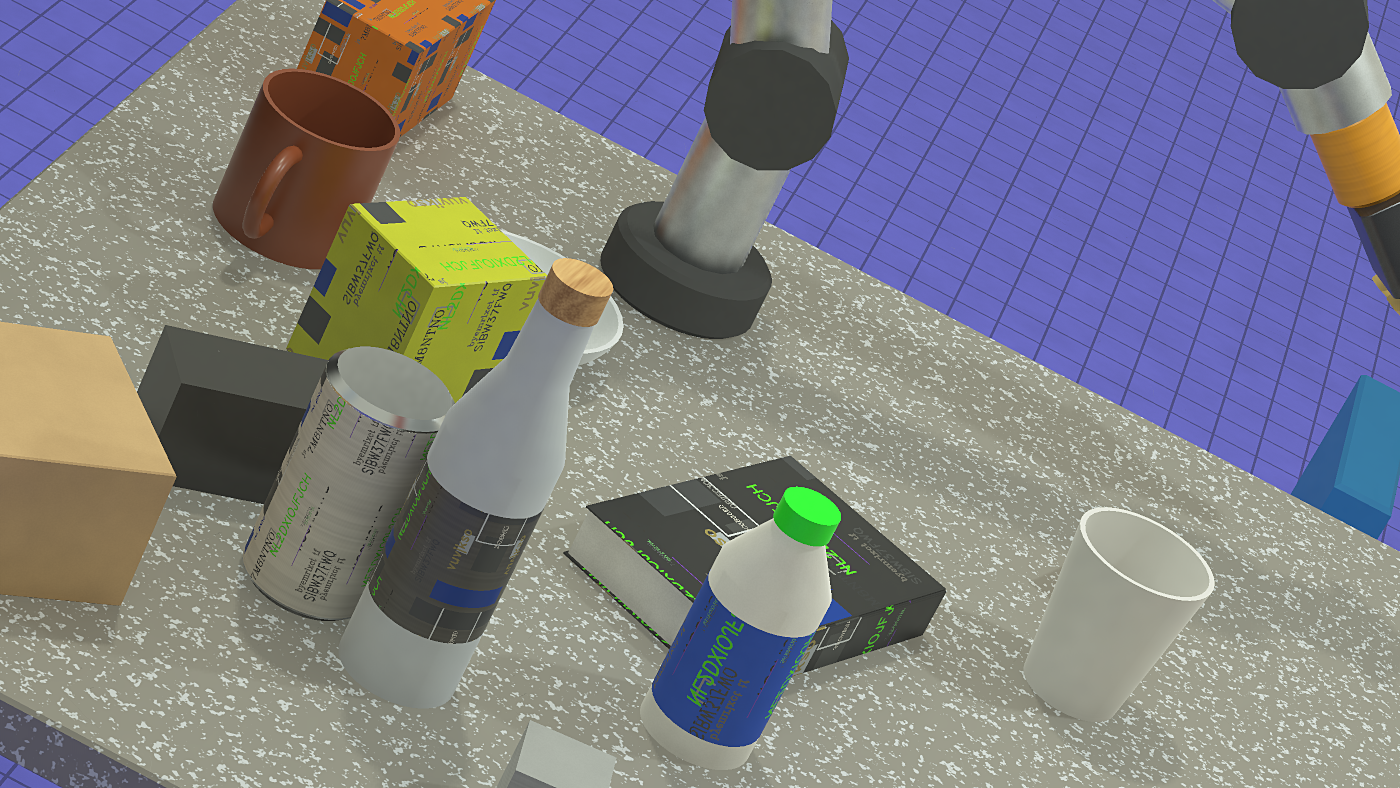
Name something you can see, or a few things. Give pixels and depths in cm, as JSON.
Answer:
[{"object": "cup", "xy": [1113, 612], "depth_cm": 213.9}, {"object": "box", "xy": [421, 289], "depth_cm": 208.3}]

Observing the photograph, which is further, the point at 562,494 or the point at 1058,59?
the point at 1058,59

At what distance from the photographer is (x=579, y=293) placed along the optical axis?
6.007 ft

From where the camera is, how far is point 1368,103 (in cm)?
227.3

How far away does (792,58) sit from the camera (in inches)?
89.88

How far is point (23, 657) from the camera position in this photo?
182.9 centimetres

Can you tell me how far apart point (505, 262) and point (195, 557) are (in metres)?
0.269

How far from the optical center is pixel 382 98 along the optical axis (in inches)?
93.34

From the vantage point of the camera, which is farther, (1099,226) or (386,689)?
(1099,226)

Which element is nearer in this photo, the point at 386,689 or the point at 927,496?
the point at 386,689

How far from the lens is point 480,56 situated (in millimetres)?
4135

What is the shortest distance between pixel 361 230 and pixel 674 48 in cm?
227.1

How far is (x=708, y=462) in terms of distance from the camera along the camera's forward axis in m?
2.247

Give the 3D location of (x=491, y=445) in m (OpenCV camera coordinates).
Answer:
(-0.095, 0.024, 1.858)

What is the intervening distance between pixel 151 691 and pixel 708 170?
61.2 cm

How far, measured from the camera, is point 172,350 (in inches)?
78.22

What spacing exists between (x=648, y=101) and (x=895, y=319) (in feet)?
5.724

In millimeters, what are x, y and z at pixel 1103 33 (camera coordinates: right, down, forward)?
(491, -438, 4937)
